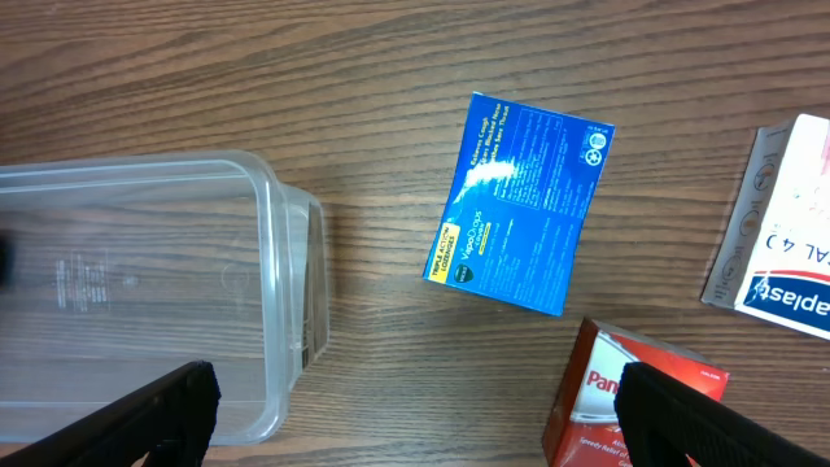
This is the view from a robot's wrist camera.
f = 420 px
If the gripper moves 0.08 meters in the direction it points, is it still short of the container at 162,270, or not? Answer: Yes.
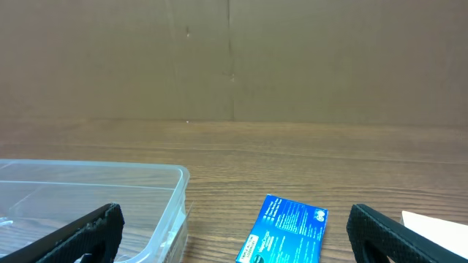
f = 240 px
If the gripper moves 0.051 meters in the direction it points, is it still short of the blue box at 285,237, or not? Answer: Yes.
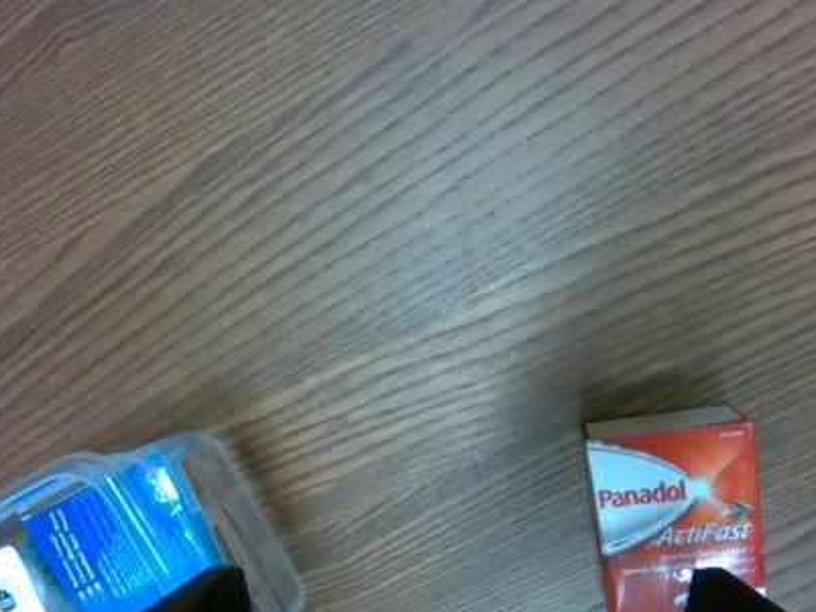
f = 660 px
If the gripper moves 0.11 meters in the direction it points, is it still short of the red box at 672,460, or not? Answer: Yes.
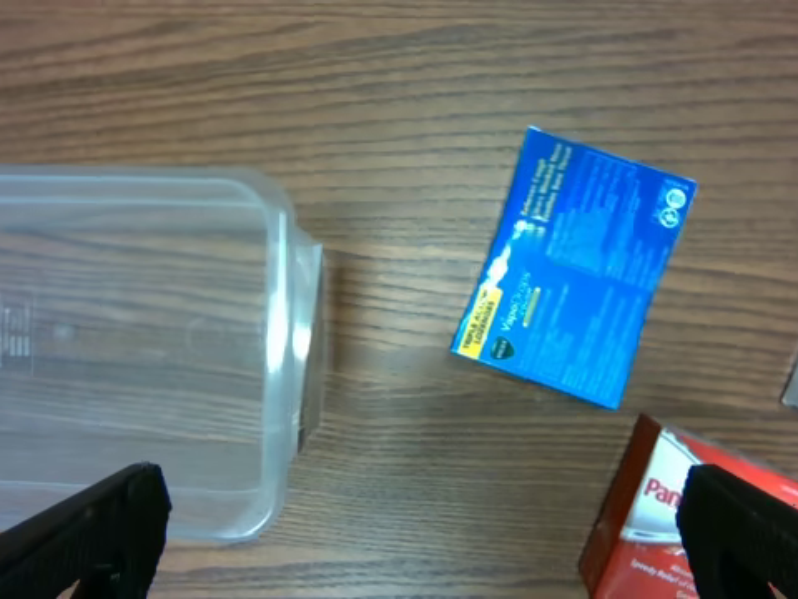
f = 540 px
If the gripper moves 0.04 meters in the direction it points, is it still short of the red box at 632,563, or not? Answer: Yes.
